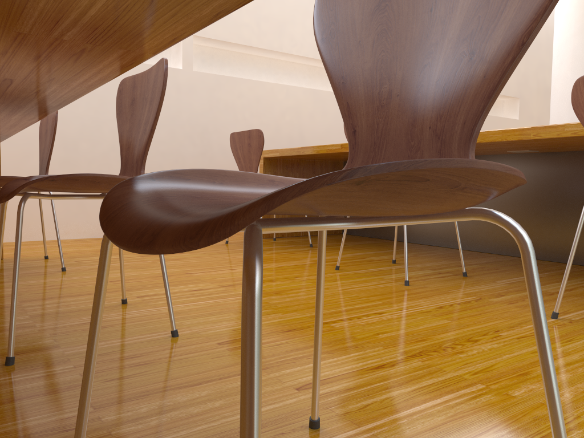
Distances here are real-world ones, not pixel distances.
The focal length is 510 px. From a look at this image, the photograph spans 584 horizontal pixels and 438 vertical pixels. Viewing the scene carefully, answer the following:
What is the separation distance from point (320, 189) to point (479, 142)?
197 cm

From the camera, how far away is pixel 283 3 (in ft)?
13.6

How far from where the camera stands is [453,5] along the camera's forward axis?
1.78 ft

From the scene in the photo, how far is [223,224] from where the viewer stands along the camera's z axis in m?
0.30

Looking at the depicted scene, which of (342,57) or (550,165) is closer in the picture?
(342,57)

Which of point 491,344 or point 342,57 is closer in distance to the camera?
point 342,57

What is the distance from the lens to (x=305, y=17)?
4.30 meters

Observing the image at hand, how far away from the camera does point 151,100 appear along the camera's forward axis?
4.24 feet

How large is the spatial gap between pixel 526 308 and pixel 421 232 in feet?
5.61

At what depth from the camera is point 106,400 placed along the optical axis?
879 mm

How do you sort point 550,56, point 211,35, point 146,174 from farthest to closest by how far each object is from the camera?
1. point 550,56
2. point 211,35
3. point 146,174

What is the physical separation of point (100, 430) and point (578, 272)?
85.9 inches

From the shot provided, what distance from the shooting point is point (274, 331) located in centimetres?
131

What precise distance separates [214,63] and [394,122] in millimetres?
3745

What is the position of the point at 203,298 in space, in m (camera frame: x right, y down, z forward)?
(-0.29, 0.26, 1.67)

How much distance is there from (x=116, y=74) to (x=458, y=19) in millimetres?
559

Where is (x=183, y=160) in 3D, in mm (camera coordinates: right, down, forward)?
(-800, -433, 3746)

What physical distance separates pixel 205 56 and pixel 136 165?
295cm

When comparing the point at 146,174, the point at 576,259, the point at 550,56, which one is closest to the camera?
the point at 146,174

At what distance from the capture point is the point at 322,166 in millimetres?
3764

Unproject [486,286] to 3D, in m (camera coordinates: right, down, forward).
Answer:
(0.74, 0.26, 1.93)

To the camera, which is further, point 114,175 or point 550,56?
point 550,56

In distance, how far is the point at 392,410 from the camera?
855mm
